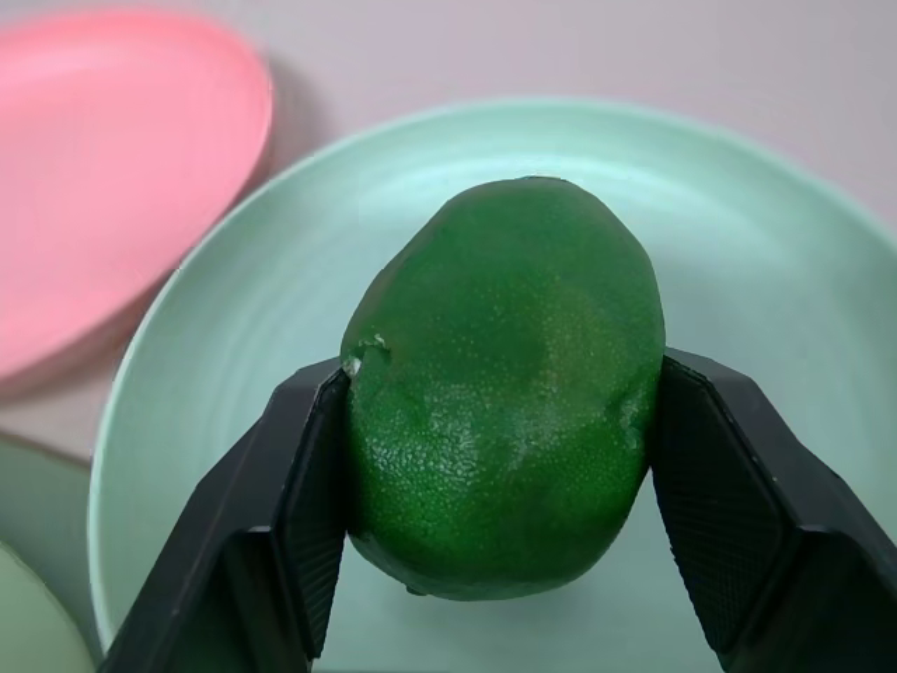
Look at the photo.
the green fruit @ 502,349 - width: 4.7 cm
the green fruit @ 502,349 span: 6.9 cm
closer to camera (the pink plate @ 132,160 vs the green fruit @ 502,349): the green fruit
